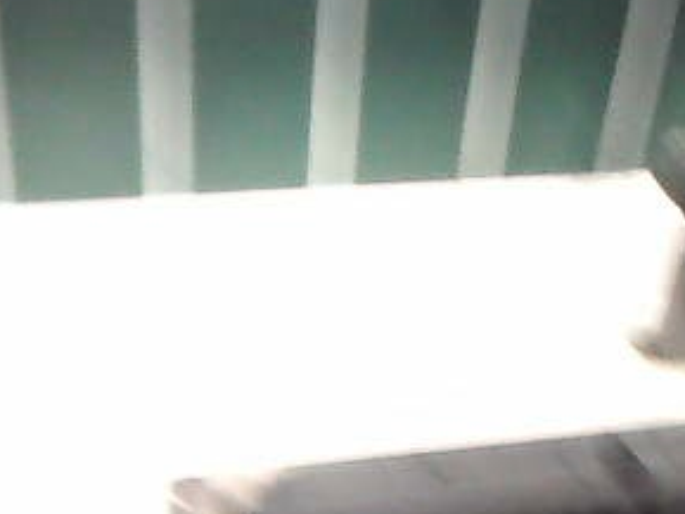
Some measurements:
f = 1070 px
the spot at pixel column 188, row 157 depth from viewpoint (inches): 19.7
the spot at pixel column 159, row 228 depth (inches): 20.1
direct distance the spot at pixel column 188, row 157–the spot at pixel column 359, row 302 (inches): 4.4
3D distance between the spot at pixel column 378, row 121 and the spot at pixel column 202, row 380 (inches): 5.8
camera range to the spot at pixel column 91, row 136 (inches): 19.0
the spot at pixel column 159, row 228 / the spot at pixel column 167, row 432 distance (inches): 4.3
